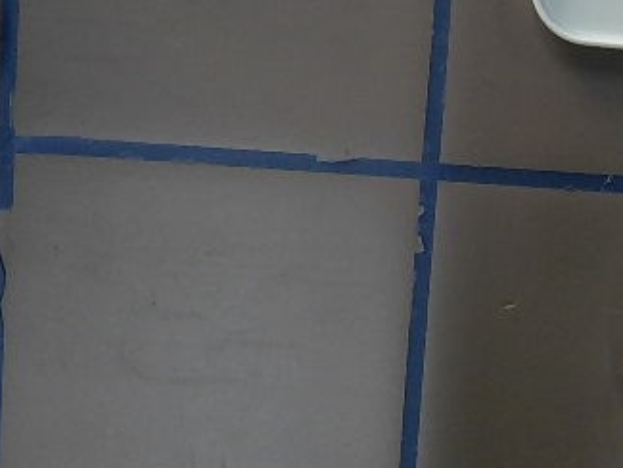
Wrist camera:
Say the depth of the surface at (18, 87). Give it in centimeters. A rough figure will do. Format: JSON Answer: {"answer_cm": 52}
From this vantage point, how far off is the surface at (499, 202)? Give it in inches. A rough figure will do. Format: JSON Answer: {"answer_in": 20}
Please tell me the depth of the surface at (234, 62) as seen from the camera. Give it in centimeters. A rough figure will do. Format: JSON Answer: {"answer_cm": 51}
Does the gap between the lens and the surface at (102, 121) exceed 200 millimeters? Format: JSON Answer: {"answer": true}
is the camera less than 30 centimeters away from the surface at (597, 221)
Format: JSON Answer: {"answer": false}
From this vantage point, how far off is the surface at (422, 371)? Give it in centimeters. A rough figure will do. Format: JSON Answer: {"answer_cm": 51}
